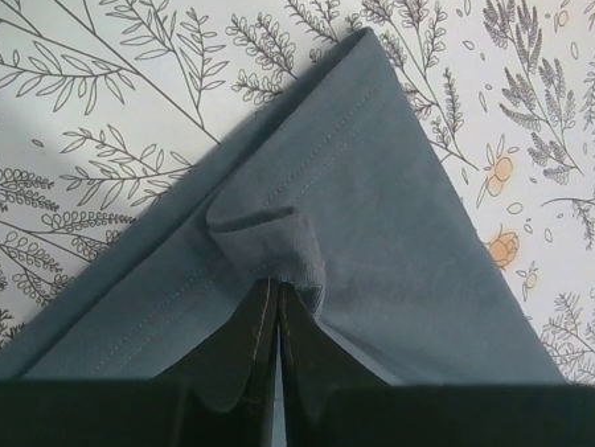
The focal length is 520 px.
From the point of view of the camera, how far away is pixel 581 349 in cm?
29.2

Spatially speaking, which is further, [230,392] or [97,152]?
[97,152]

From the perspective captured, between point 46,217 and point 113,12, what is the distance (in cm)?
6.0

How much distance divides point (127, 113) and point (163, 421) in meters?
0.131

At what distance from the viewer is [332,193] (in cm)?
18.3

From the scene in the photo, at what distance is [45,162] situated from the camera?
5.56 inches

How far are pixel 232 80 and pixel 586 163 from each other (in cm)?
18.5

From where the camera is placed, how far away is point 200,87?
15.7 cm

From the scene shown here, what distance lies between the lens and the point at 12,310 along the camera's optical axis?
146mm

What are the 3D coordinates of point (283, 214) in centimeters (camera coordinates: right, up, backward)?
(-0.5, 0.3, -17.3)

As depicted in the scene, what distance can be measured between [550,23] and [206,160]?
0.160m

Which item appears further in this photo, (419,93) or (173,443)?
(419,93)

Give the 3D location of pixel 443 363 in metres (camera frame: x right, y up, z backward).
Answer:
(0.065, -0.062, -0.232)

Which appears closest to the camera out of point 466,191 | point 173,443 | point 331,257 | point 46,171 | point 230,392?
point 173,443

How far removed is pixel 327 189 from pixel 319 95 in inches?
1.26

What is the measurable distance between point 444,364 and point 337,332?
0.064 meters

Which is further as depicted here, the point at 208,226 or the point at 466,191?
the point at 466,191

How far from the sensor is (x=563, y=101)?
23.6cm

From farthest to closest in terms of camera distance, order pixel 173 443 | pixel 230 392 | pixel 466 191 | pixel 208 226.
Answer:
pixel 466 191, pixel 208 226, pixel 230 392, pixel 173 443

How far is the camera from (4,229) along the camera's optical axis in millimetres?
140

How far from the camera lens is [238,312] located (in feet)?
0.380

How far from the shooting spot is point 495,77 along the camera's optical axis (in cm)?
21.3

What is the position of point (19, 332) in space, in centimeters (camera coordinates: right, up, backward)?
(-8.1, -3.2, -14.7)
